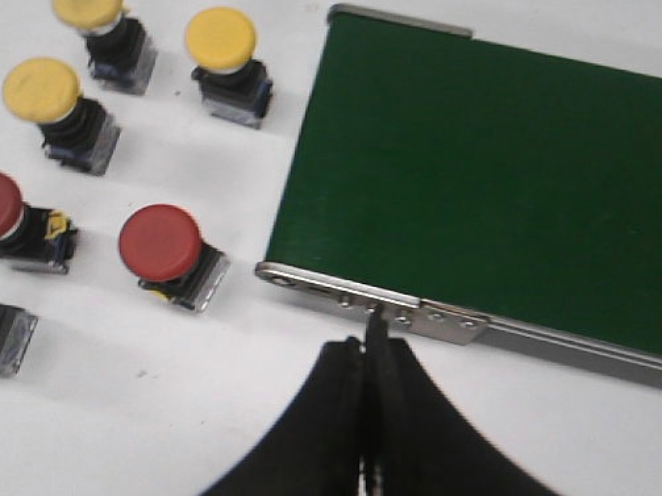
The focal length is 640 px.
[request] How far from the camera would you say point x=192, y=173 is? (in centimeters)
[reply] Depth: 39.9 centimeters.
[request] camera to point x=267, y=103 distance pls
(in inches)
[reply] That's 15.9 inches.
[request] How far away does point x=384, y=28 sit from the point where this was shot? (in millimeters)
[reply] Roughly 350 millimeters from the viewpoint.
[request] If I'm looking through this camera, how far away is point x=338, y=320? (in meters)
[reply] Close to 0.371 meters.
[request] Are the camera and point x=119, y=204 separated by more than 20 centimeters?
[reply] yep
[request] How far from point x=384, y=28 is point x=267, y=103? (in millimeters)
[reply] It comes to 92 millimeters.
